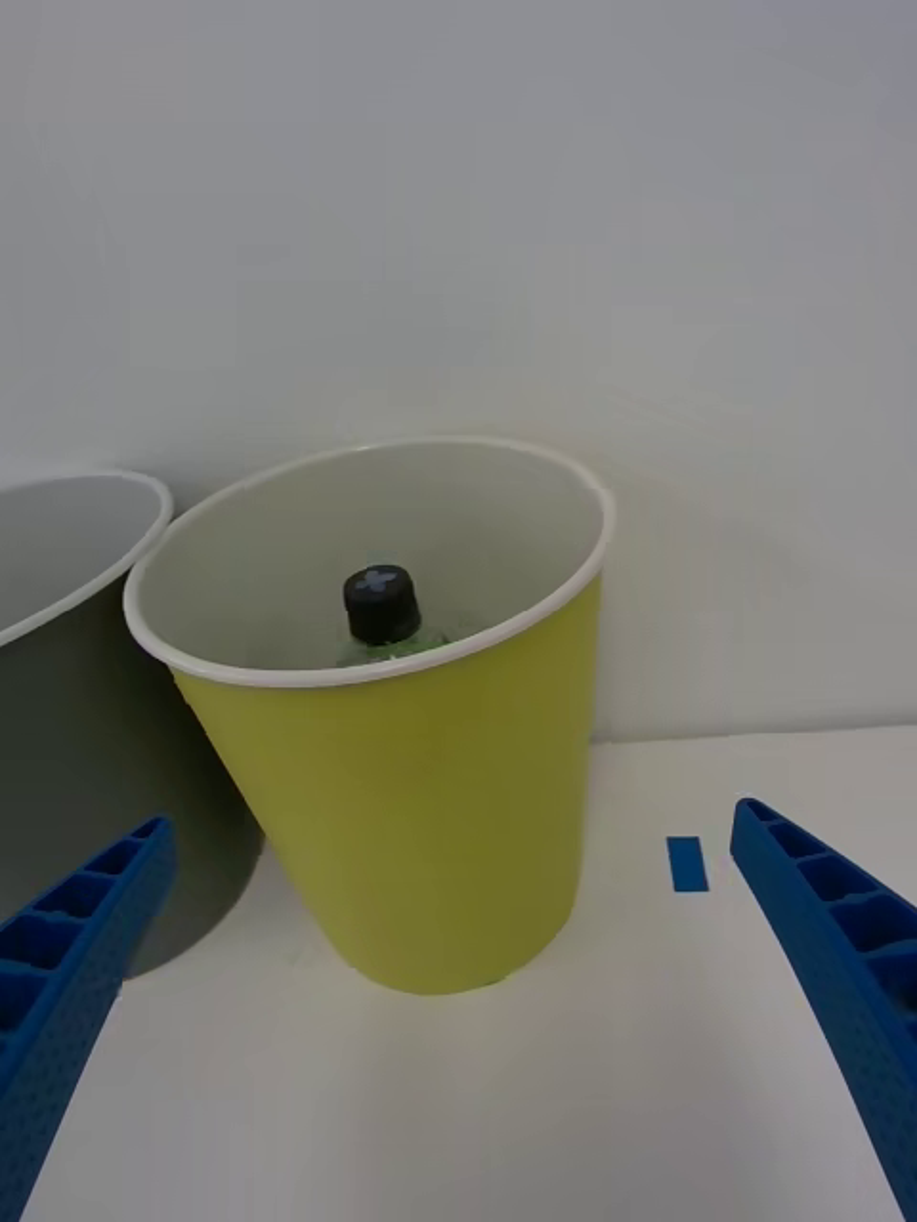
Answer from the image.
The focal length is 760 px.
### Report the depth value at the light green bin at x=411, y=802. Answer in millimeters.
Close to 284 mm.

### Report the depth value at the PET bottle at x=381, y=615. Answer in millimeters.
Close to 301 mm.

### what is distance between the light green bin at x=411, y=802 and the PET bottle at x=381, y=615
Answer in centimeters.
Around 7.4 cm.

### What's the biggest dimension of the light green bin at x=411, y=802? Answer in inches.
Around 10.7 in, longest side.

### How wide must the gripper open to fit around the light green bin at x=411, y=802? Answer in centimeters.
About 17.5 cm across.

